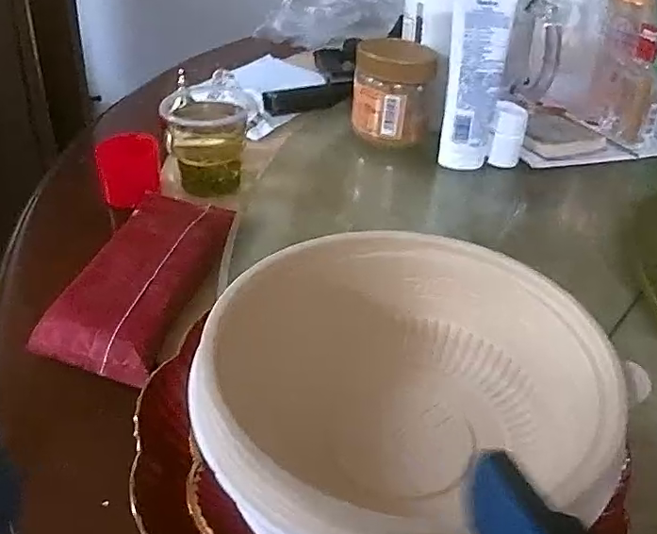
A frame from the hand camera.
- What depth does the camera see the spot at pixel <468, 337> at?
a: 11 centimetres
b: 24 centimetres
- b
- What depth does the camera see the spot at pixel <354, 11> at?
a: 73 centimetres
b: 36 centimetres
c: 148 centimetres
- a
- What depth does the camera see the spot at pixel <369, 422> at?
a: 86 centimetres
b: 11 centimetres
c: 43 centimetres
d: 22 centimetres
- d
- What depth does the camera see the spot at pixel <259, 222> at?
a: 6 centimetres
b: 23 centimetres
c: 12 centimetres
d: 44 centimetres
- d
